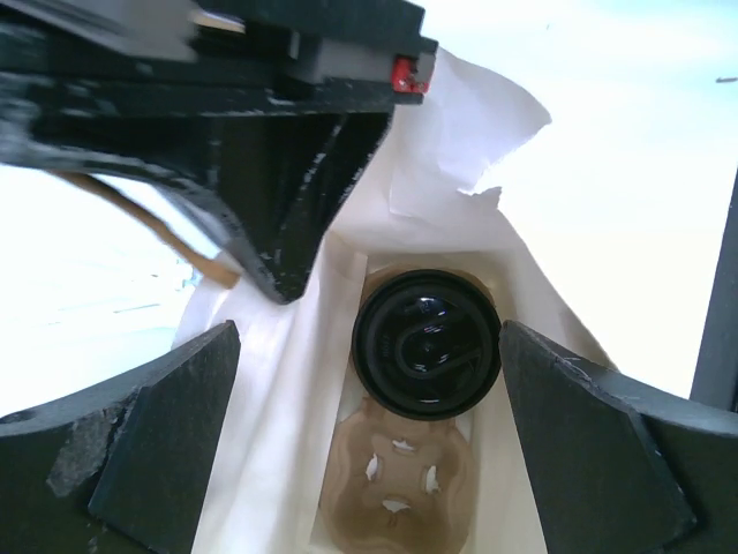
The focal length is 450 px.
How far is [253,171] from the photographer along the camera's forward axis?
10.9cm

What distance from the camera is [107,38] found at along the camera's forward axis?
0.059m

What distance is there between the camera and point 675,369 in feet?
1.098

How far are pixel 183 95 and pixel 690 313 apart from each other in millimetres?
384

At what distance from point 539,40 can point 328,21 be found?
1.266 ft

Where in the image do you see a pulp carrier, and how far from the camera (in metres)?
(398,495), 0.338 metres

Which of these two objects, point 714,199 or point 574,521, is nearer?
point 574,521

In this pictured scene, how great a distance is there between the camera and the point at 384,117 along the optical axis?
0.128 meters

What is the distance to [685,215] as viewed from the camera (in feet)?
1.143

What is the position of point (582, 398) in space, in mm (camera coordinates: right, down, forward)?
(43, 24, 91)

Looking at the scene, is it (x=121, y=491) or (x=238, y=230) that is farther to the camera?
(x=238, y=230)

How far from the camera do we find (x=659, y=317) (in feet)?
1.122

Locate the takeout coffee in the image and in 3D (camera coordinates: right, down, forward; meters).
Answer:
(427, 344), at (0.031, 0.036, 0.257)

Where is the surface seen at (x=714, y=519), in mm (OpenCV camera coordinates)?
(46, 32, 60)

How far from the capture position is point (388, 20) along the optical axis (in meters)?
0.092

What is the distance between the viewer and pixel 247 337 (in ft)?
0.527

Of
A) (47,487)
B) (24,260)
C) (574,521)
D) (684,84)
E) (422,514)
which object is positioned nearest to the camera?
(47,487)

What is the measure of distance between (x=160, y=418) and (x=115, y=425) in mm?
17

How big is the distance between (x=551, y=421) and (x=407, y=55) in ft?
0.303
